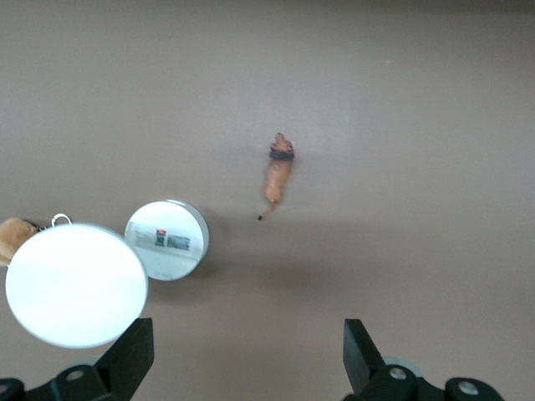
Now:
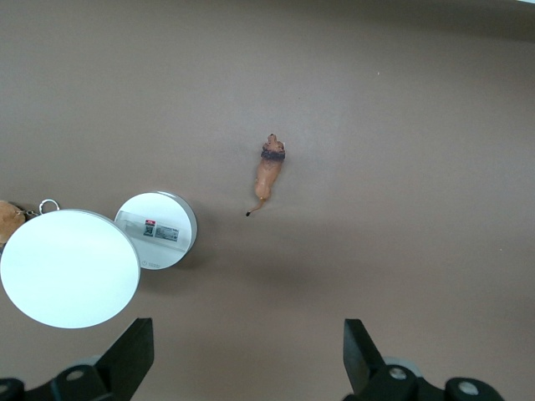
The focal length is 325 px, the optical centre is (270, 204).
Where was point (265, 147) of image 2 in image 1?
[273, 147]
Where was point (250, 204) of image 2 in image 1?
[261, 207]
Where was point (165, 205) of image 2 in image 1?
[174, 213]
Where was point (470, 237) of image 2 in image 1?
[498, 229]
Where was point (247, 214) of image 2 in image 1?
[259, 218]
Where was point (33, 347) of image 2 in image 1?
[53, 363]
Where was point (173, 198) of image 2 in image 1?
[182, 206]
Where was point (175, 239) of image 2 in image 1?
[187, 248]
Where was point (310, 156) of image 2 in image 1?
[321, 154]
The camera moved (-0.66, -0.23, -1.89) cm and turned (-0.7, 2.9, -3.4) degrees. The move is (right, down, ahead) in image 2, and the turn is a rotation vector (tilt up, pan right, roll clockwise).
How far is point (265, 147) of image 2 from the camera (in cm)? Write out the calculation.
Same point in image 1: (273, 147)
Lens distortion: small
Without the rotation = (273, 147) rotated by (0.7, -2.9, 3.4) degrees = (260, 143)
Disparity in x = 260 − 265 = -5 px, too small to triangulate
Depth ≈ 46.4 cm
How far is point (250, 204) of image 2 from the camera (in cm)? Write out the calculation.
Same point in image 1: (261, 207)
Lens distortion: small
Without the rotation = (261, 207) rotated by (0.7, -2.9, 3.4) degrees = (244, 202)
Disparity in x = 244 − 250 = -6 px, too small to triangulate
Depth ≈ 51.7 cm
